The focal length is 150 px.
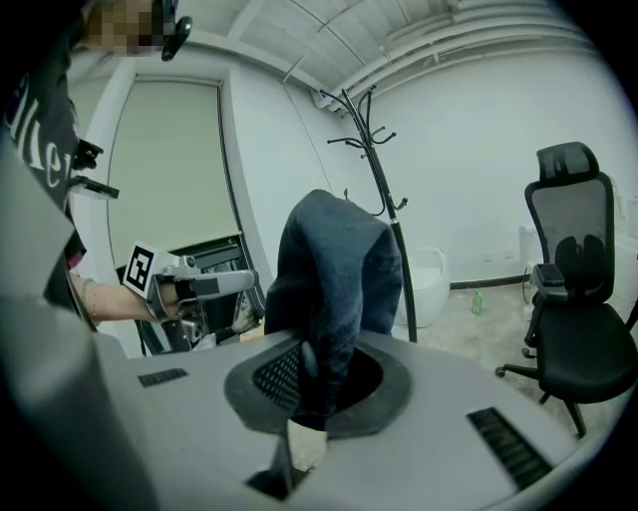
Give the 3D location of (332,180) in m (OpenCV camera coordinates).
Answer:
(0.124, -0.725, 1.403)

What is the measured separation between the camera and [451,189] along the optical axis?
123.7 cm

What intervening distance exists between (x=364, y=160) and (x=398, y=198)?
68.5 cm

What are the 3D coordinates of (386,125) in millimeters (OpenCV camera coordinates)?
(829, -1600, 1456)

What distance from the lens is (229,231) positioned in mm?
899

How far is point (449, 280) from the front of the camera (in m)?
1.158

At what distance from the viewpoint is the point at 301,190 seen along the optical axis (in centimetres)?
110.3

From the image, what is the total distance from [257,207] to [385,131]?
1.845 meters

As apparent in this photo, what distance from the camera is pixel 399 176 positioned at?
1.565 meters

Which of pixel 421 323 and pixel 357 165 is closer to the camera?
pixel 421 323

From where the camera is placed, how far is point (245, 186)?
790 mm

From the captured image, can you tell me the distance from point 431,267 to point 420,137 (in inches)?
57.52

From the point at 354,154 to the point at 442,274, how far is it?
5.952 feet

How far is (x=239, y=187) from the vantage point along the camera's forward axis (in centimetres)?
84.3

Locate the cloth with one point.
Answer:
(334,270)

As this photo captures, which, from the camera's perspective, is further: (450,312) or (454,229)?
(454,229)

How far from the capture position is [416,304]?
1.096 m

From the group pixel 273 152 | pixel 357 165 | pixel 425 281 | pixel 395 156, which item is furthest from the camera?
pixel 357 165
